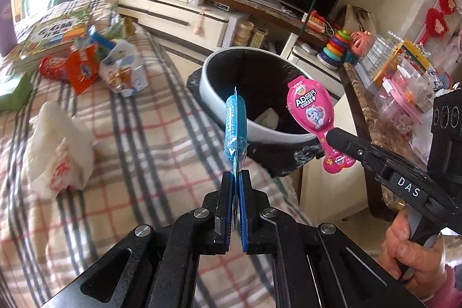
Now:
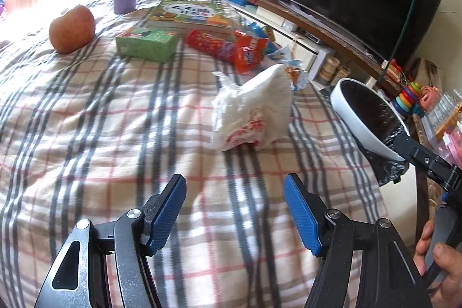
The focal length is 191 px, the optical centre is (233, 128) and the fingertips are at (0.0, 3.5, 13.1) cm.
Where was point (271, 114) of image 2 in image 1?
[71, 153]
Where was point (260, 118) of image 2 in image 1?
[63, 161]
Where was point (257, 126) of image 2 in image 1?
[62, 171]
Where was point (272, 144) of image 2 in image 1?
[98, 177]
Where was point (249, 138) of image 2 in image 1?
[60, 185]
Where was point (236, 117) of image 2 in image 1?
[41, 168]
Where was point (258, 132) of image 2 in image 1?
[65, 176]
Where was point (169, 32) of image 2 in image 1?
[23, 71]
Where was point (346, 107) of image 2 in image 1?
[209, 92]
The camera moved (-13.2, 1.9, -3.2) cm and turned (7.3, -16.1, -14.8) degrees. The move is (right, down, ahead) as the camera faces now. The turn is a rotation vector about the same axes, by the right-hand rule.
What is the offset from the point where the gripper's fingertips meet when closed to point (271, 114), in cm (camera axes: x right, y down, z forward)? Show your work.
Same point in image 1: (71, 153)
Lens distortion: too large to triangulate
Estimated depth ≈ 17.0 cm
Right of the camera = (x - centre x) * depth / focal length = (271 - 233) * 17.0 / 191 = 3.4 cm
Down from the camera = (y - centre y) * depth / focal length = (114 - 128) * 17.0 / 191 = -1.2 cm
From the fingertips = (right, down, depth) - fingertips = (3.4, -1.2, 17.0) - (0.0, 3.5, 13.1) = (3.4, -4.7, 3.9) cm
Between the fingers? no
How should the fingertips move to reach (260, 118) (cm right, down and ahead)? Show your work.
Same point in image 1: (63, 161)
Lens distortion: too large to triangulate
Estimated depth ≈ 16.8 cm
Right of the camera = (x - centre x) * depth / focal length = (260 - 233) * 16.8 / 191 = 2.4 cm
Down from the camera = (y - centre y) * depth / focal length = (118 - 128) * 16.8 / 191 = -0.9 cm
From the fingertips = (right, down, depth) - fingertips = (2.4, -0.9, 16.8) - (0.0, 3.5, 13.1) = (2.4, -4.4, 3.7) cm
Between the fingers? no
